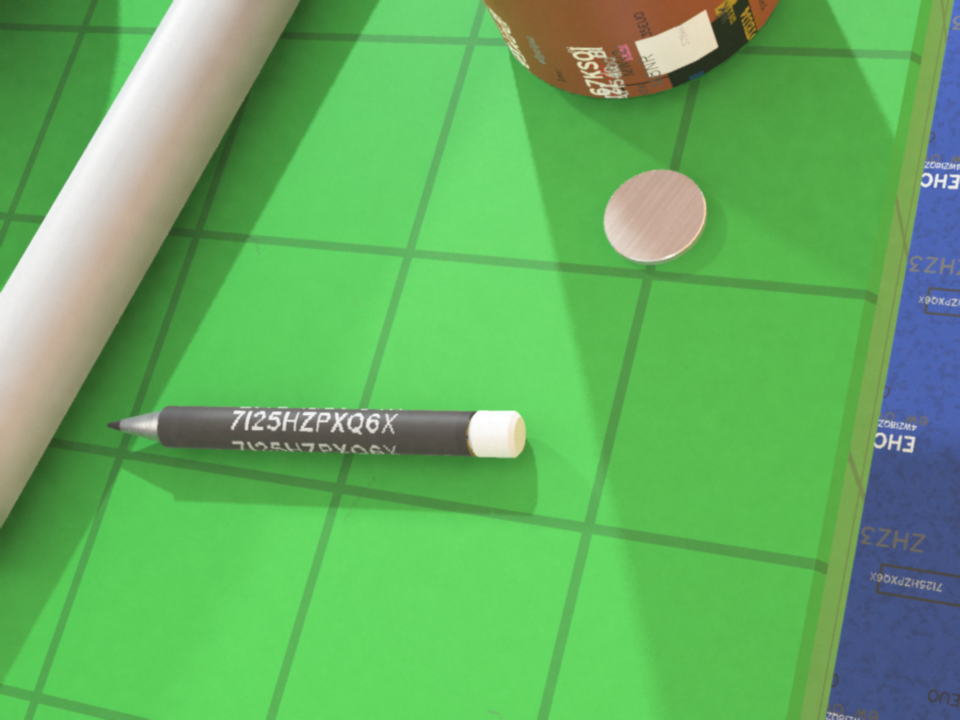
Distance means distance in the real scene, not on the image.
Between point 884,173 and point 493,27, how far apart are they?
0.097 meters

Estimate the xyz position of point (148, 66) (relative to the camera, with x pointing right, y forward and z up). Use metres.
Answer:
(-0.074, 0.348, 0.065)

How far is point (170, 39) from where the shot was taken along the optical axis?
1.147 ft

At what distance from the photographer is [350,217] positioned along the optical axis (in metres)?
0.346

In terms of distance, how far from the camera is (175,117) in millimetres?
345

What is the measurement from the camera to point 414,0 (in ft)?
1.197

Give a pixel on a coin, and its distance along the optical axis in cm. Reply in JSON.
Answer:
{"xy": [655, 217], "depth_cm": 31.8}

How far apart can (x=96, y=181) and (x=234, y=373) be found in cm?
5.1

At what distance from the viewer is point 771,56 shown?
327 mm

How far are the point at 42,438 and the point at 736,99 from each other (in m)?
0.163

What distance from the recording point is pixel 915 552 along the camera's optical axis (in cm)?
110.0

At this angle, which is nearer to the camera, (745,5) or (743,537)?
(743,537)

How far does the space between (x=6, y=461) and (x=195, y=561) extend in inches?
1.78

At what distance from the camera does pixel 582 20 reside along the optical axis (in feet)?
1.002

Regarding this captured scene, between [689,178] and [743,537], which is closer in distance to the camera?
[743,537]

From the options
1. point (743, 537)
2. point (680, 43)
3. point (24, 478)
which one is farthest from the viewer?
point (24, 478)

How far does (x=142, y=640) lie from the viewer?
32.0cm

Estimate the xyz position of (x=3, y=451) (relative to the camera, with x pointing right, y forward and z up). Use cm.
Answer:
(-9.9, 32.7, -1.9)
